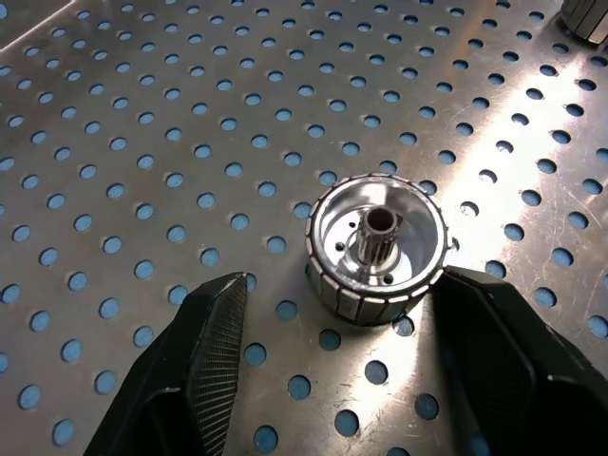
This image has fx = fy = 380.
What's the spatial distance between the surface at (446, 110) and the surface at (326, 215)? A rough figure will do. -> Best guess: 3 inches.
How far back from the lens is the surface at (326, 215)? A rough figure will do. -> 4 inches from the camera.
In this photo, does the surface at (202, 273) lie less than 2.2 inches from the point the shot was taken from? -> No.
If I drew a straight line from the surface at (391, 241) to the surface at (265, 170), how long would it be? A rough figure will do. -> Approximately 2 inches.
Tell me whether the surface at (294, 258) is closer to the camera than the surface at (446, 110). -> Yes.
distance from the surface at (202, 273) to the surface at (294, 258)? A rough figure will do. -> Just about 1 inch.
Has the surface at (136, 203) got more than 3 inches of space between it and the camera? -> Yes.
